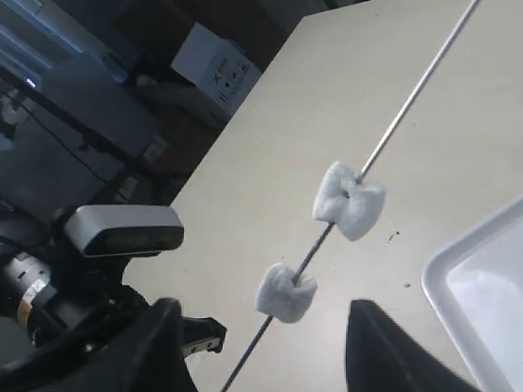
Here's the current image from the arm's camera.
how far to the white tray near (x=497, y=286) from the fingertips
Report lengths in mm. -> The gap is 322 millimeters.
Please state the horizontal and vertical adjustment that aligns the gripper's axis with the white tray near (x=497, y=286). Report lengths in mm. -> It's 189 millimeters right and 121 millimeters down in the gripper's frame.
